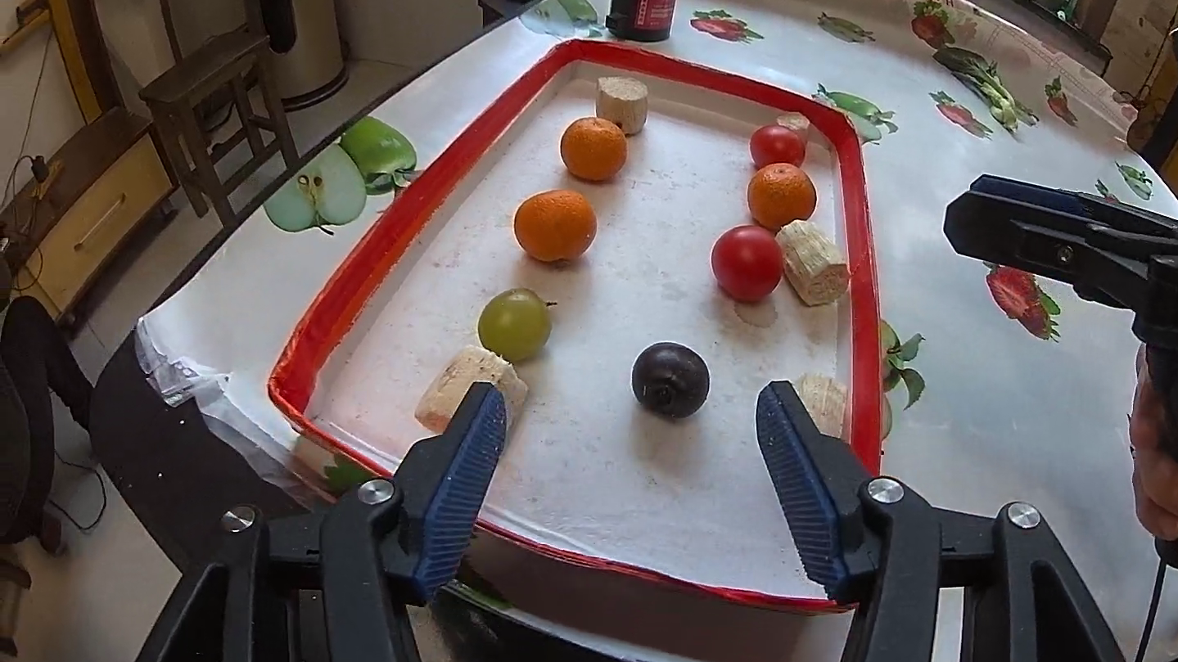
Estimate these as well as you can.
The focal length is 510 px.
1. In 'the green grape located at [514, 323] is ___ the camera than the black-and-red jar', which phrase, farther from or closer to, would make the sentence wrong?
farther from
2. If the arm reached for the image centre instead of the red-rimmed white tray located at [858, 231], which way would it be off from the red-rimmed white tray located at [858, 231], right or left?
left
3. Does a band rising from the image's bottom edge touch the dark plum before it touches the black-and-red jar?
yes
